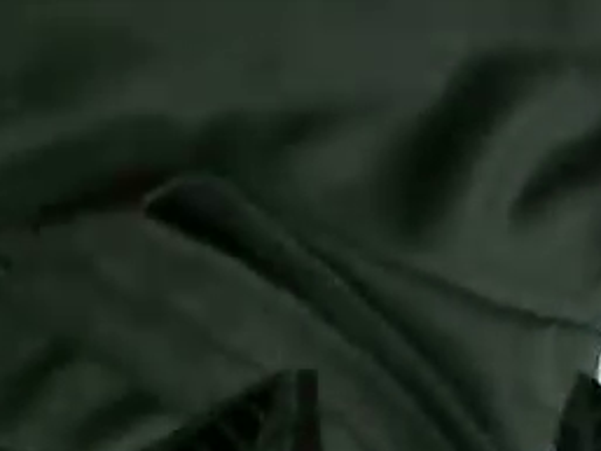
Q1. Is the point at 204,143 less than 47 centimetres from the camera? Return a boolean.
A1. True

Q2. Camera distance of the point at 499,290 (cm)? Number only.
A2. 20.5

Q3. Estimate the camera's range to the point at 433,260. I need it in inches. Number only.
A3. 8.0

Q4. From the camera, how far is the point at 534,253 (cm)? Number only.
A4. 20.1

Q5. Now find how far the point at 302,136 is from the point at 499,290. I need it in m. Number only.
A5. 0.049

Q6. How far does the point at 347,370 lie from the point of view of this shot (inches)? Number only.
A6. 8.3

